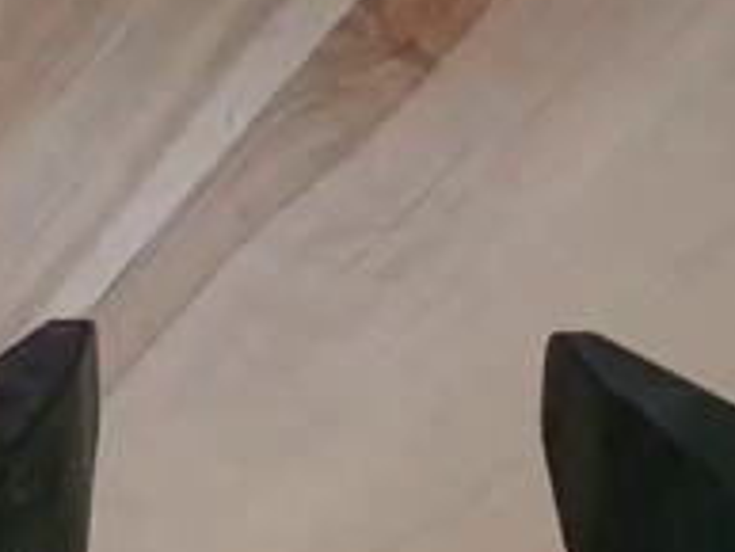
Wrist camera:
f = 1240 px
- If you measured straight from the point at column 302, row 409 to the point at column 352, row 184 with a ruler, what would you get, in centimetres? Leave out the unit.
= 4.2
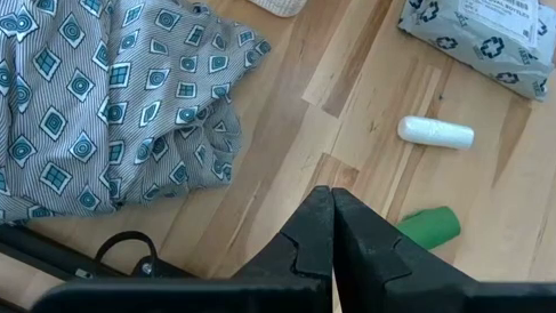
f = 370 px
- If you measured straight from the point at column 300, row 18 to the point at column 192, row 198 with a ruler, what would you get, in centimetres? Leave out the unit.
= 22.0
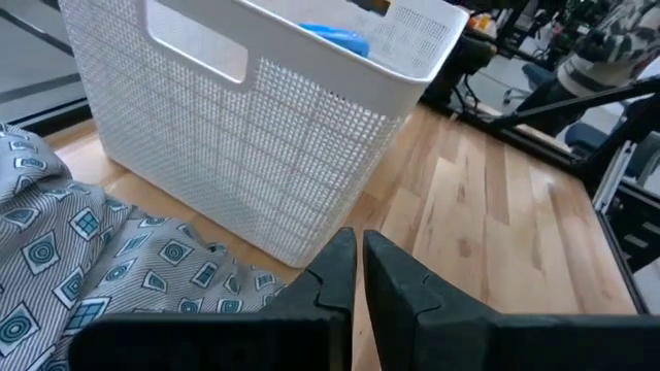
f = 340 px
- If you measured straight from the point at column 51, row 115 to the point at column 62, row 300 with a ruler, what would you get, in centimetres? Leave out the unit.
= 27.6
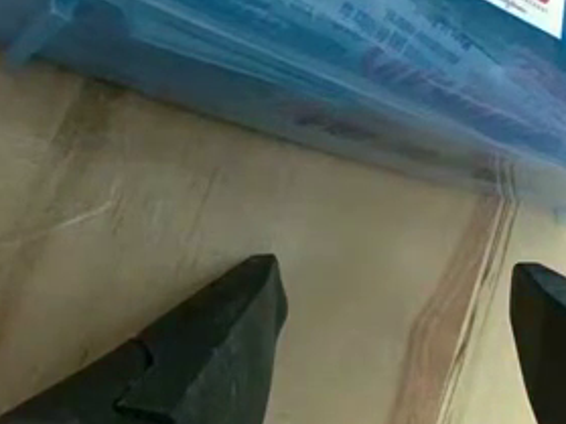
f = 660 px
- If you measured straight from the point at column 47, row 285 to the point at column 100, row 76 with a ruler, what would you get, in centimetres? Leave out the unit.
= 2.8
